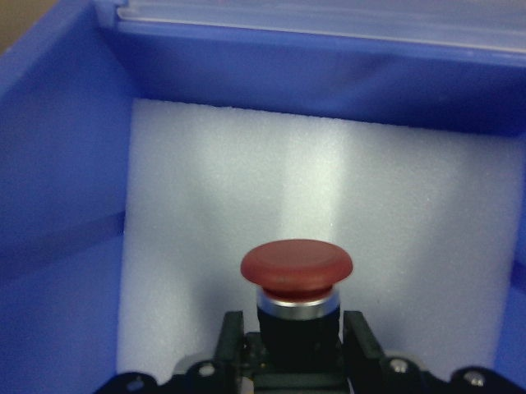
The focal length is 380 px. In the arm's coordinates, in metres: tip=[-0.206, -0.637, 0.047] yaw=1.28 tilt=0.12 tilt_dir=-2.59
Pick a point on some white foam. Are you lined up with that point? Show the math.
White foam: at (421, 204)
Where the gripper would land: (292, 334)
Gap right in the picture: about 0.057 m
Gap up in the picture: about 0.053 m
Picture right, in the arm's axes = (cos(yaw), sin(yaw)) = (cos(1.28), sin(1.28)) = (0.287, 0.958)
Picture up, in the arm's axes = (-sin(yaw), cos(yaw)) = (-0.958, 0.287)
Move = gap right * picture right + gap up * picture up = 0.057 * (0.287, 0.958) + 0.053 * (-0.958, 0.287) = (-0.034, 0.070) m
New position = tip + move = (-0.206, -0.637) + (-0.034, 0.070) = (-0.240, -0.567) m
Distance to move = sqrt((-0.034)^2 + 0.070^2) = 0.078 m
Lined up (within 0.02 m)? 0.078 >= 0.02, so no
